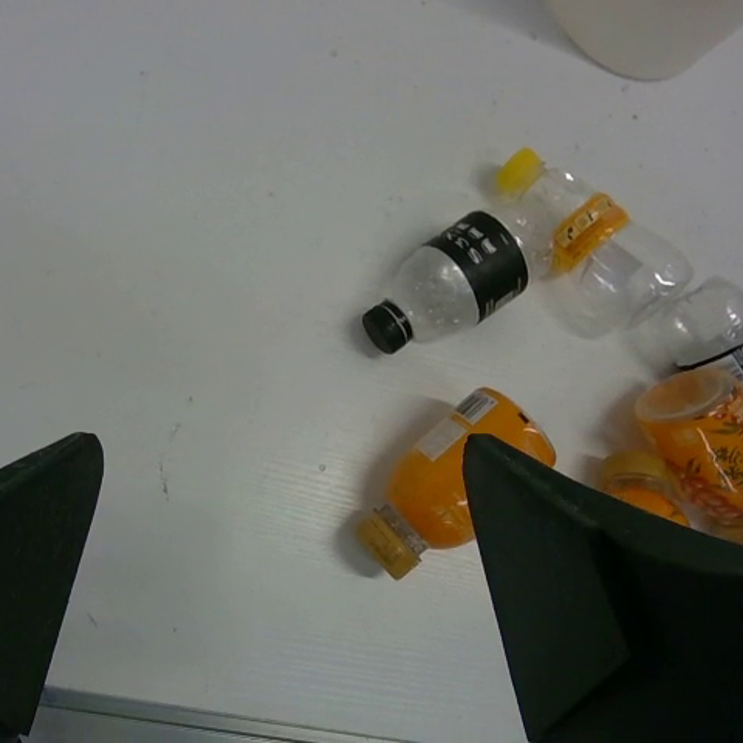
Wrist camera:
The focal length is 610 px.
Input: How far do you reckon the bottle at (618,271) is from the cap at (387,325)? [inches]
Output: approx 6.9 inches
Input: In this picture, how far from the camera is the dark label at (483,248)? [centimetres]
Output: 36.8 centimetres, roughly.
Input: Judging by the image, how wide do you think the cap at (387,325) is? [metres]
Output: It measures about 0.026 metres.
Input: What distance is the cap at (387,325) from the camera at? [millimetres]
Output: That's 373 millimetres.
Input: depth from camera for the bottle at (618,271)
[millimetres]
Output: 414 millimetres or so.
